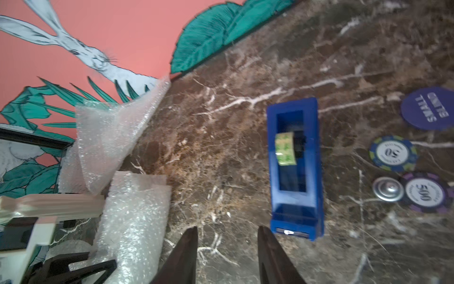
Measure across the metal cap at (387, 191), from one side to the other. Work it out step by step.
Real span ~ 2.5 cm
Opposite edges: (385, 200), (391, 177)
Span in the image = sqrt((391 - 385)**2 + (200 - 177)**2) = 24 px
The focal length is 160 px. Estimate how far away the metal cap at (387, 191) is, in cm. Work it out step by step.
Depth = focal length * real span / span in the image = 160 * 2.5 / 24 = 16.7 cm
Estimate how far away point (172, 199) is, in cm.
33.5
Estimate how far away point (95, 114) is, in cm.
43.7
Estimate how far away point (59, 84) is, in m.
0.441
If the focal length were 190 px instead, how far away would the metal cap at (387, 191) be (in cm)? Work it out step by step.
Depth = focal length * real span / span in the image = 190 * 2.5 / 24 = 19.8 cm
